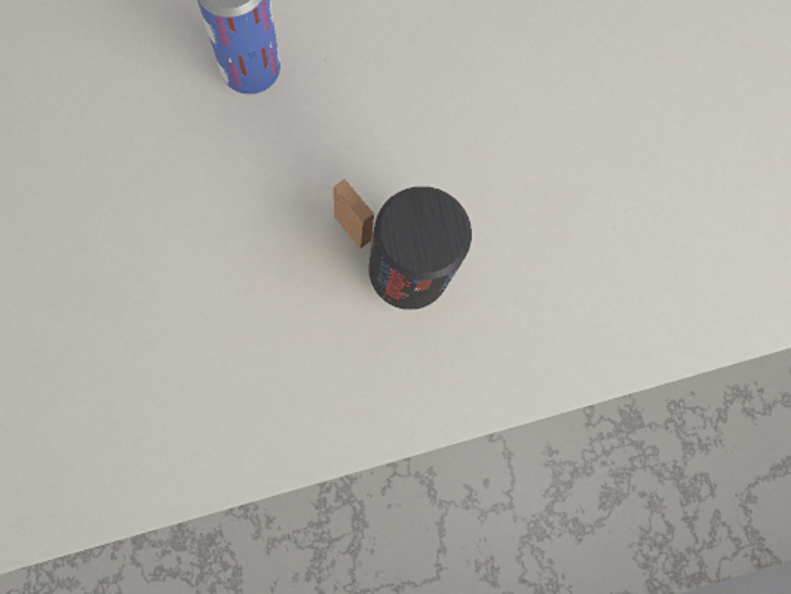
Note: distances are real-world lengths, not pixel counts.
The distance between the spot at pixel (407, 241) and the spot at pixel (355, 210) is 6.5 centimeters.
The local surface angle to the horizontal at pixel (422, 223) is 0 degrees.
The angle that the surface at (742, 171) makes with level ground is 0 degrees.
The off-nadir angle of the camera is 12 degrees.
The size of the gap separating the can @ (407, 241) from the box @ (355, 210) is 0.7 centimeters.
